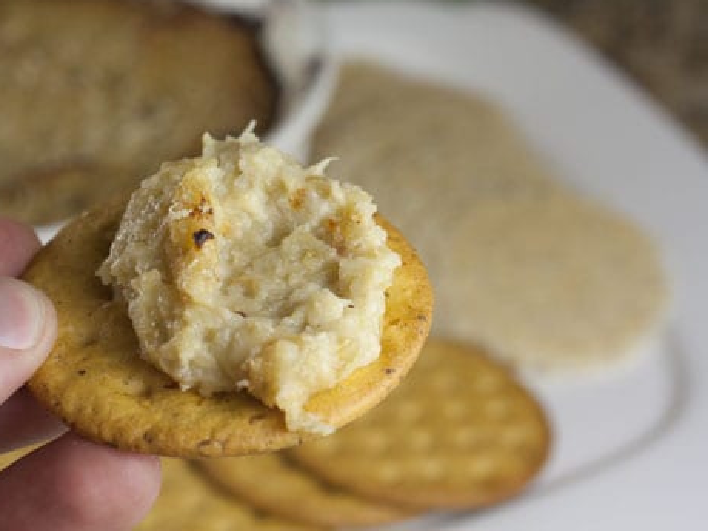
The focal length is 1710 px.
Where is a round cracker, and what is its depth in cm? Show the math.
Location: (151, 397)
Edge pixels: (53, 351), (404, 373)
Span in the image = √((404 - 53)² + (373 - 351)²) = 352 px
Physical span ≈ 4.9 cm
Depth = focal length × physical span / span in the image = 1710 × 4.9 / 352 = 23.8 cm
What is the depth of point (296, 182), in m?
0.25
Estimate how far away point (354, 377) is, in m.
0.23
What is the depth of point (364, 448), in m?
0.35
